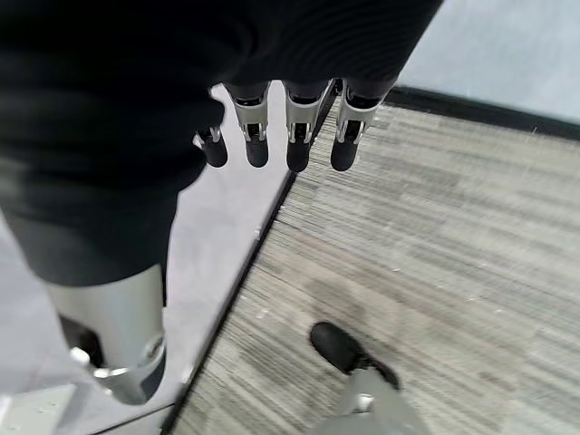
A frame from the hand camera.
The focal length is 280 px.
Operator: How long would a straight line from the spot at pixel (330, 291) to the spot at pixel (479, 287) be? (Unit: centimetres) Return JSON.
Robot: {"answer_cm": 28.1}
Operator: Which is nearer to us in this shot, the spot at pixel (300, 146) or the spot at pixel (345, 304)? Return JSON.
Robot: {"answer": "spot at pixel (300, 146)"}
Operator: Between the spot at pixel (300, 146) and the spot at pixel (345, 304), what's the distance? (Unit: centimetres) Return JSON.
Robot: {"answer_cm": 52.3}
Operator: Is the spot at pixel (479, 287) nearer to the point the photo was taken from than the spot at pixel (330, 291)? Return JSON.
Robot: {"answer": true}
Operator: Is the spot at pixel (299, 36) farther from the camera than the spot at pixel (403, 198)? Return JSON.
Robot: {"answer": false}
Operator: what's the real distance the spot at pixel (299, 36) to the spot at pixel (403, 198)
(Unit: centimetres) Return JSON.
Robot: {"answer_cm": 62.3}
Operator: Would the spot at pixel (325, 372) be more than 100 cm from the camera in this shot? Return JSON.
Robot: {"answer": false}
